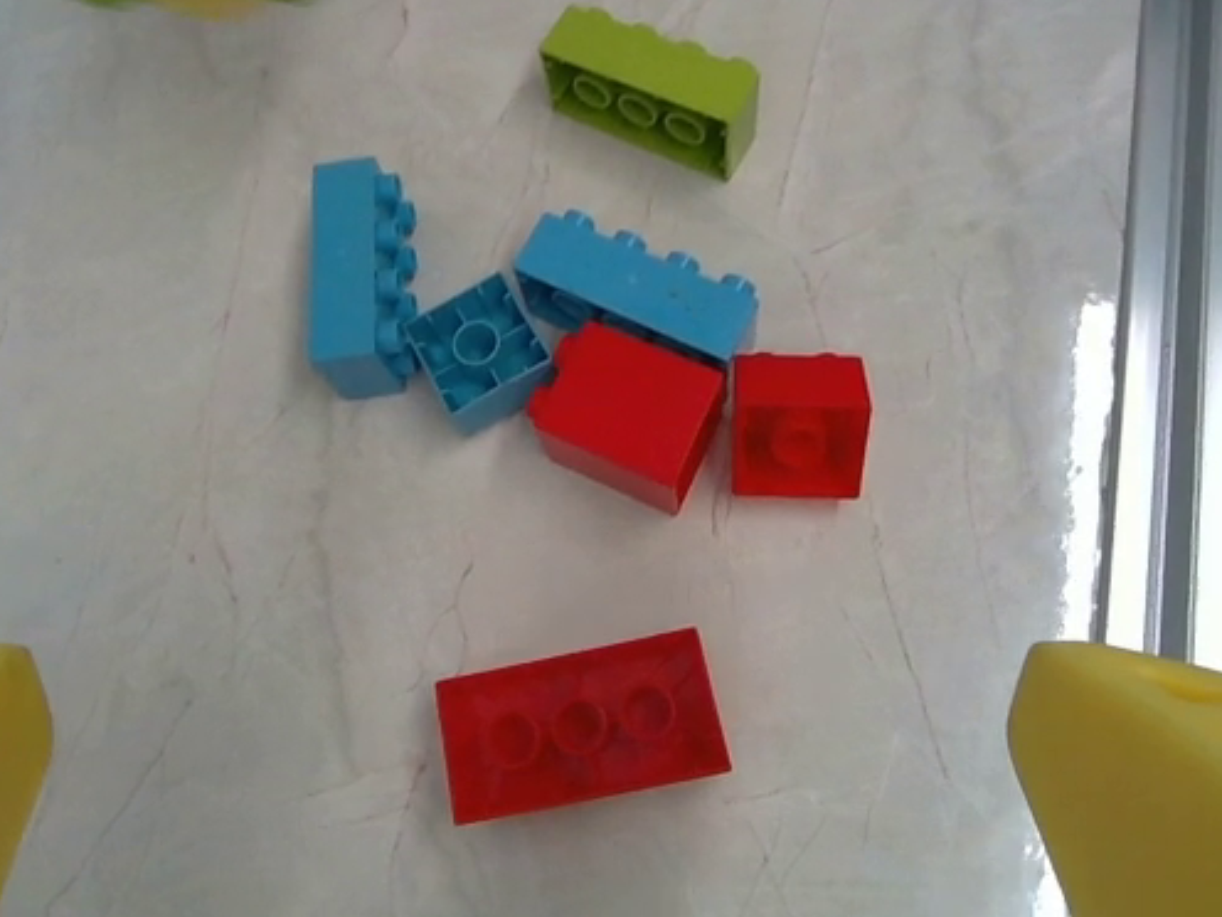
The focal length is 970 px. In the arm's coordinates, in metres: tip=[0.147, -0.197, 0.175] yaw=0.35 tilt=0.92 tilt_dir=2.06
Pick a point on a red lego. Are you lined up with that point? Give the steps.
Red lego: pixel (614, 721)
Where the gripper would land, going straight down: (638, 753)
Offset right in the image ≈ -0.005 m
Offset up in the image ≈ 0.007 m
Image right, in the arm's axes = (cos(yaw), sin(yaw)) = (cos(0.35), sin(0.35)) = (0.939, 0.343)
Image up, in the arm's axes = (-sin(yaw), cos(yaw)) = (-0.343, 0.939)
Move = offset right × image right + offset up × image up = -0.005 × (0.939, 0.343) + 0.007 × (-0.343, 0.939) = (-0.007, 0.005) m
Goal = tip + move = (0.147, -0.197) + (-0.007, 0.005) = (0.140, -0.192) m
Length of the move = √((-0.007)² + 0.005²) = 0.009 m
Lined up (within 0.02 m)? 0.009 < 0.02, so yes
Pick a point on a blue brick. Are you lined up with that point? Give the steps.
Blue brick: pixel (481, 353)
Where the gripper would land, going straight down: (638, 753)
Offset right in the image ≈ -0.039 m
Offset up in the image ≈ 0.105 m
Image right, in the arm's axes = (cos(yaw), sin(yaw)) = (cos(0.35), sin(0.35)) = (0.939, 0.343)
Image up, in the arm's axes = (-sin(yaw), cos(yaw)) = (-0.343, 0.939)
Move = offset right × image right + offset up × image up = -0.039 × (0.939, 0.343) + 0.105 × (-0.343, 0.939) = (-0.073, 0.085) m
Goal = tip + move = (0.147, -0.197) + (-0.073, 0.085) = (0.074, -0.112) m
Length of the move = √((-0.073)² + 0.085²) = 0.112 m
Lined up (within 0.02 m)? 0.112 ≥ 0.02, so no
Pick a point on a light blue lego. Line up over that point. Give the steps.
Light blue lego: pixel (580, 277)
Where the gripper would land, going straight down: (638, 753)
Offset right in the image ≈ -0.008 m
Offset up in the image ≈ 0.116 m
Image right, in the arm's axes = (cos(yaw), sin(yaw)) = (cos(0.35), sin(0.35)) = (0.939, 0.343)
Image up, in the arm's axes = (-sin(yaw), cos(yaw)) = (-0.343, 0.939)
Move = offset right × image right + offset up × image up = -0.008 × (0.939, 0.343) + 0.116 × (-0.343, 0.939) = (-0.047, 0.106) m
Goal = tip + move = (0.147, -0.197) + (-0.047, 0.106) = (0.100, -0.091) m
Length of the move = √((-0.047)² + 0.106²) = 0.116 m
Lined up already (within 0.02 m)? 0.116 ≥ 0.02, so no
